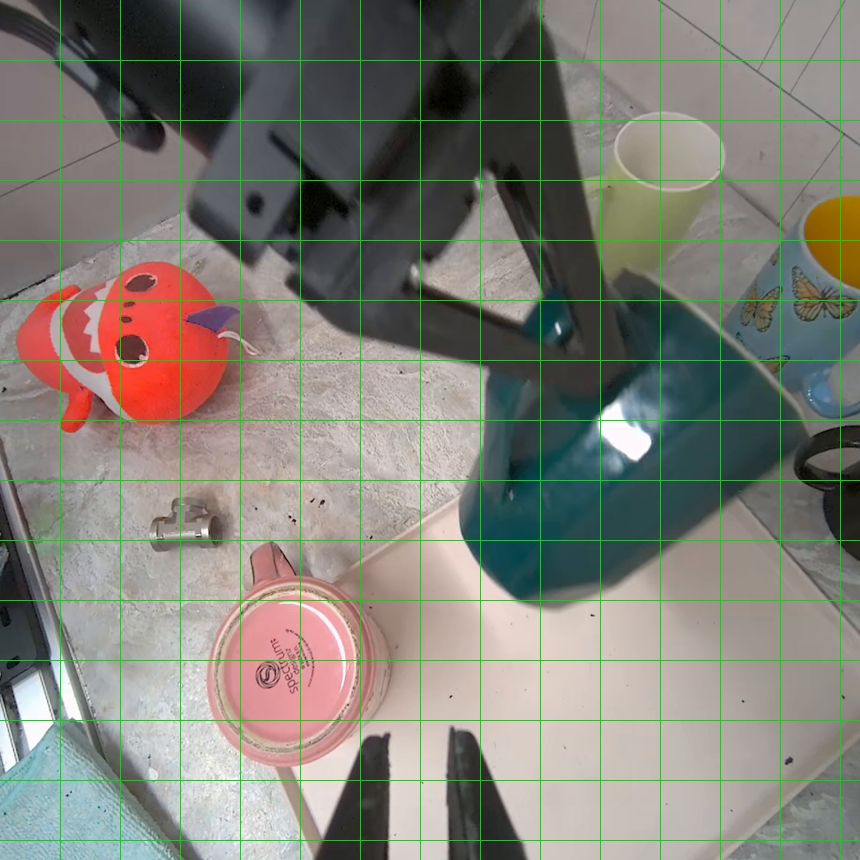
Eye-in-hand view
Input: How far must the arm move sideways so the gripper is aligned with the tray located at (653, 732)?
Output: 16.4cm right
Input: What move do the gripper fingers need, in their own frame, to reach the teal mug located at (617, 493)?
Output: 6.7cm right, then 1.1cm up, then 8.0cm forward
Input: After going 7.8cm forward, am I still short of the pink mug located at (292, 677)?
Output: yep
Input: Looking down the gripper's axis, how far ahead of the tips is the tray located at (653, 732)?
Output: about 16.6cm
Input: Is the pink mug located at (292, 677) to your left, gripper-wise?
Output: yep
